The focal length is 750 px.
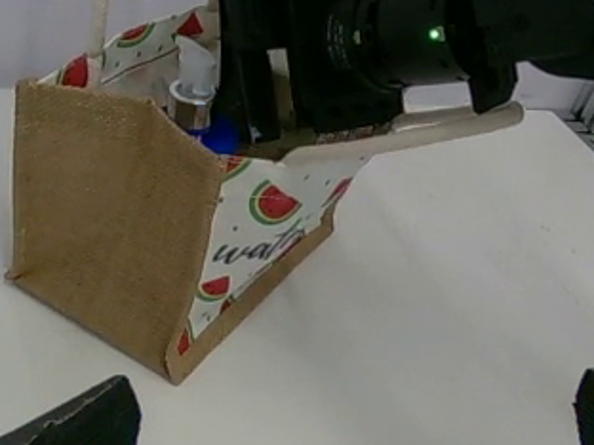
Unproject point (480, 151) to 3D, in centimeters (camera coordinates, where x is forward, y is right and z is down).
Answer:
(81.8, 20.3, -7.8)

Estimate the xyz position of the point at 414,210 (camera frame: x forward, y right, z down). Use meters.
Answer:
(0.690, 0.109, -0.011)

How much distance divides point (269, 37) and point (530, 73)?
0.585 m

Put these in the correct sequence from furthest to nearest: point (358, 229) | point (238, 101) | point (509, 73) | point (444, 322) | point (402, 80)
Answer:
point (358, 229) > point (444, 322) > point (238, 101) > point (402, 80) > point (509, 73)

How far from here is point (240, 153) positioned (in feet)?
1.496

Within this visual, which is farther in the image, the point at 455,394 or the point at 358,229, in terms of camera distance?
the point at 358,229

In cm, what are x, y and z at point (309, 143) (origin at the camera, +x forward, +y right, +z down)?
(44.8, 0.8, -4.6)

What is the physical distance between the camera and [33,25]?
26.84 inches

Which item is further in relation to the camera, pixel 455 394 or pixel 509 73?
pixel 455 394

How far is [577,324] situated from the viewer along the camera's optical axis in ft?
1.999

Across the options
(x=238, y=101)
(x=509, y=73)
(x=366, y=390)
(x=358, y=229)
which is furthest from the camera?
(x=358, y=229)

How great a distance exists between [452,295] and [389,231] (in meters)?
0.087

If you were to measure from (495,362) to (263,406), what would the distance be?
0.191m

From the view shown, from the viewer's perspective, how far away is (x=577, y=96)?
3.236 feet

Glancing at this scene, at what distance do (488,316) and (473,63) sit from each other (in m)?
0.282

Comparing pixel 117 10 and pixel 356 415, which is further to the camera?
pixel 117 10

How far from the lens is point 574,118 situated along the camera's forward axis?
1.006 meters

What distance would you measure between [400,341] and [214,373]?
0.145 metres

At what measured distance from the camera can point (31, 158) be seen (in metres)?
0.446

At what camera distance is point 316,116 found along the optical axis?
43.7 cm

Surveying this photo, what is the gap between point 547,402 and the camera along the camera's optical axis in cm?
52.6

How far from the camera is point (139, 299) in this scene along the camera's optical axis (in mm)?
457

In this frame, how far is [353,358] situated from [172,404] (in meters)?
0.133
